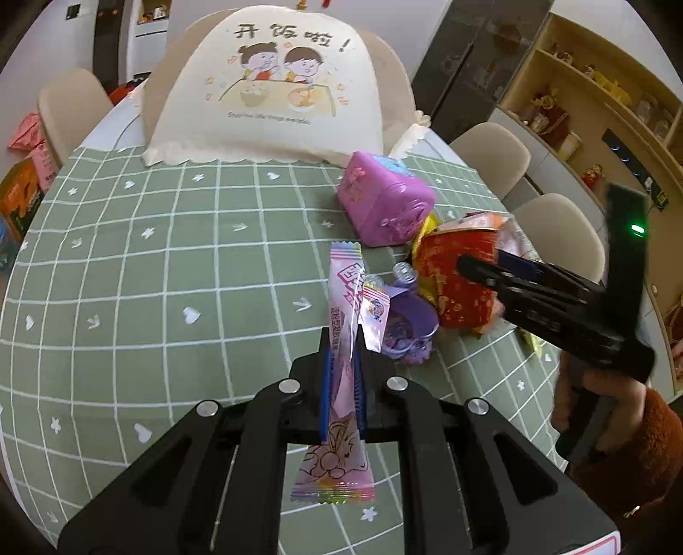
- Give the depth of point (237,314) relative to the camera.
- Approximately 205 millimeters.
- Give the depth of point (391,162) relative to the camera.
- Approximately 282 millimeters.
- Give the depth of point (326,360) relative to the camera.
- Approximately 90 millimeters.
